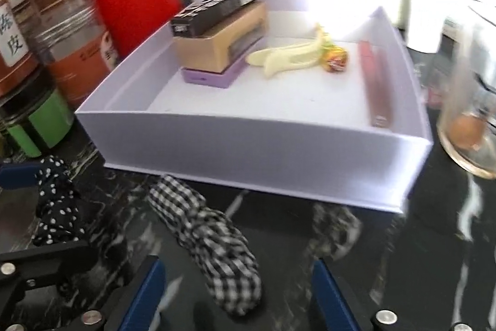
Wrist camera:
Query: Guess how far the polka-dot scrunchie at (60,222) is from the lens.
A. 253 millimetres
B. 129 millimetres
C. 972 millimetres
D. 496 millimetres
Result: B
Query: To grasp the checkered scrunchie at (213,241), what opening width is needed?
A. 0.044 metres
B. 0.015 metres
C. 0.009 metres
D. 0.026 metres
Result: D
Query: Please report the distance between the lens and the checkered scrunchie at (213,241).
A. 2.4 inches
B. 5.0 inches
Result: B
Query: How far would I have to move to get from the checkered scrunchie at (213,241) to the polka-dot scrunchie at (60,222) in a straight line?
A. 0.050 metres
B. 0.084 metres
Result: B
